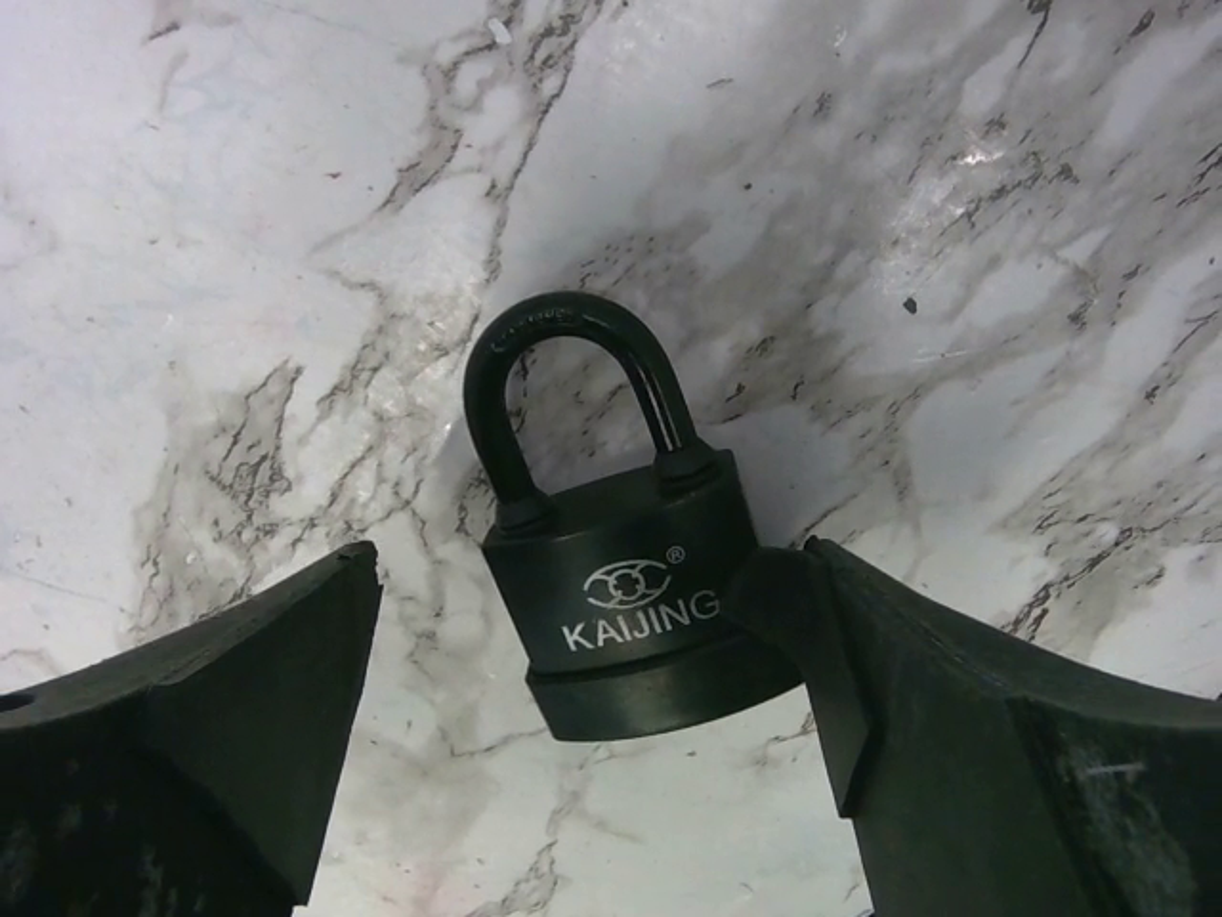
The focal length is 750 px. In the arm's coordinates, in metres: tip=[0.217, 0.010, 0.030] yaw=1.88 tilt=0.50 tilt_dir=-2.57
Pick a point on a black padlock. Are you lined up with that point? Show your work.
Black padlock: at (613, 568)
Where the gripper would land: (587, 562)
Offset right in the image ≈ 0.006 m
Offset up in the image ≈ 0.002 m
Image right, in the arm's axes = (cos(yaw), sin(yaw)) = (cos(1.88), sin(1.88)) = (-0.304, 0.953)
Image up, in the arm's axes = (-sin(yaw), cos(yaw)) = (-0.953, -0.304)
Move = offset right × image right + offset up × image up = 0.006 × (-0.304, 0.953) + 0.002 × (-0.953, -0.304) = (-0.004, 0.005) m
Goal = tip + move = (0.217, 0.010) + (-0.004, 0.005) = (0.213, 0.015) m
Distance to move = √((-0.004)² + 0.005²) = 0.006 m
Lined up (within 0.02 m)? 0.006 < 0.02, so yes
